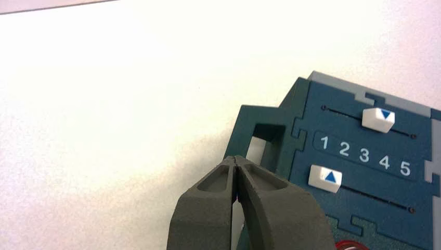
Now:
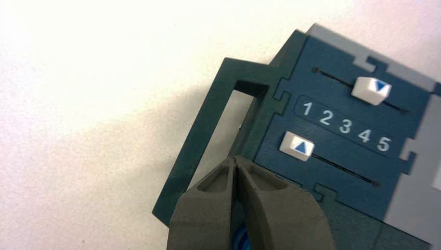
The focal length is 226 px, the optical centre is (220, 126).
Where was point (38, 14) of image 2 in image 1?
[81, 73]
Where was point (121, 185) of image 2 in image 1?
[128, 240]
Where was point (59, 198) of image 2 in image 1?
out of view
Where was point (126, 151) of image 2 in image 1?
[138, 202]
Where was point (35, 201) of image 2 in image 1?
out of view
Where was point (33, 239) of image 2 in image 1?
out of view
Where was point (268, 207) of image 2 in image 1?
on the gripper
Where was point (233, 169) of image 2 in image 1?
on the gripper
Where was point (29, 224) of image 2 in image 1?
out of view
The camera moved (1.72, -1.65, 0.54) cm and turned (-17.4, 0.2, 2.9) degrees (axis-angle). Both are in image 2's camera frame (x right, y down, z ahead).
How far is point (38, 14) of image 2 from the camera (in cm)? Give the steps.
Match in image 1: (81, 73)
Lens distortion: small
Without the rotation = (81, 73) rotated by (17.4, -0.2, -2.9) degrees = (58, 1)
Parallax in x = 58 - 38 = 20 px
Pixels from centre = 58 - 220 = -162 px
Depth = (focal length * move right - pixels from centre * move ahead) / parallax = (226 * 1.72 - (-162) * 0.54) / 20 = (388.72 - (-87.48)) / 20 = 476.2 / 20 = 23.8 cm
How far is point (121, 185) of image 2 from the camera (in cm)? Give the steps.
Match in image 1: (128, 240)
Lens distortion: small
Without the rotation = (128, 240) rotated by (17.4, -0.2, -2.9) degrees = (140, 167)
Parallax in x = 140 - 121 = 19 px
Pixels from centre = 140 - 220 = -80 px
Depth = (focal length * move right - pixels from centre * move ahead) / parallax = (226 * 1.72 - (-80) * 0.54) / 19 = (388.72 - (-43.2)) / 19 = 431.92 / 19 = 22.7 cm
